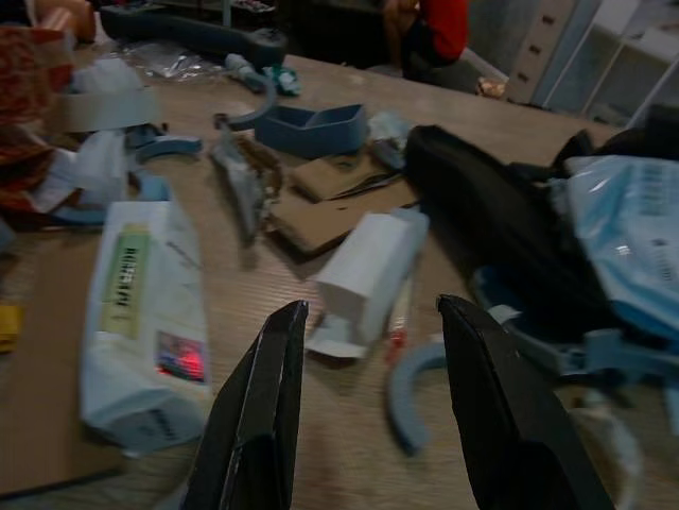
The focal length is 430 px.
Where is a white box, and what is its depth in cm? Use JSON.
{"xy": [371, 270], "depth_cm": 23.5}
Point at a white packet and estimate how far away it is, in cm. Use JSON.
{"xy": [139, 318], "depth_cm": 18.4}
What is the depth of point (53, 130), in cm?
28.2
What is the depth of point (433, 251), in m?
0.297
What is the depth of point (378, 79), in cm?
57.1
